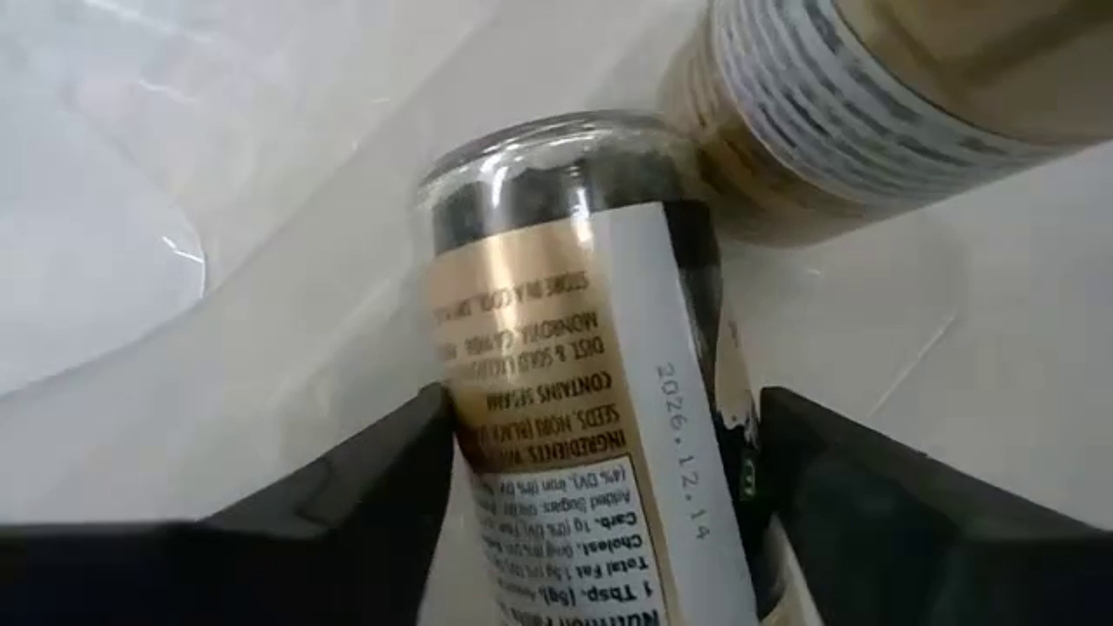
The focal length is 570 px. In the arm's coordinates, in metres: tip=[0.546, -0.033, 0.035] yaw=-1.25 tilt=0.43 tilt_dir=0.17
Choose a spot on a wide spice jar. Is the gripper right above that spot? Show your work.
Wide spice jar: at (585, 331)
Spot straight below the gripper: (612, 416)
Gap right in the picture ≈ -0.008 m
Gap up in the picture ≈ 0.015 m
Picture right, in the arm's axes = (cos(yaw), sin(yaw)) = (cos(-1.25), sin(-1.25)) = (0.315, -0.949)
Picture up, in the arm's axes = (-sin(yaw), cos(yaw)) = (0.949, 0.315)
Move = gap right × picture right + gap up × picture up = -0.008 × (0.315, -0.949) + 0.015 × (0.949, 0.315) = (0.012, 0.012) m
Goal = tip + move = (0.546, -0.033) + (0.012, 0.012) = (0.558, -0.021) m
Distance to move = √(0.012² + 0.012²) = 0.017 m
Lined up (within 0.02 m)? 0.017 < 0.02, so yes
